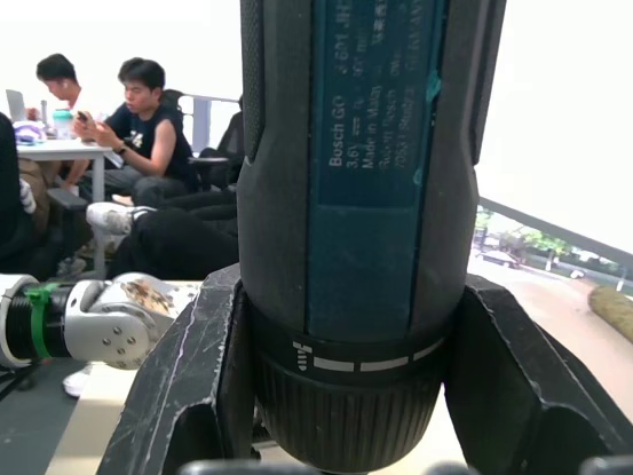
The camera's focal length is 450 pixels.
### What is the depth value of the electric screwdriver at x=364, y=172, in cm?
About 6.0 cm

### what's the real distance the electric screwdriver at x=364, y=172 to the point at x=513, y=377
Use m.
About 0.035 m

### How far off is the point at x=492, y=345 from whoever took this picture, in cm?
About 6.8 cm

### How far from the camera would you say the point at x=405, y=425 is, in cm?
About 8.2 cm

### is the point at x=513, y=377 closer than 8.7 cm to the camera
Yep

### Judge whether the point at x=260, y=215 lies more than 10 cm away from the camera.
Nope

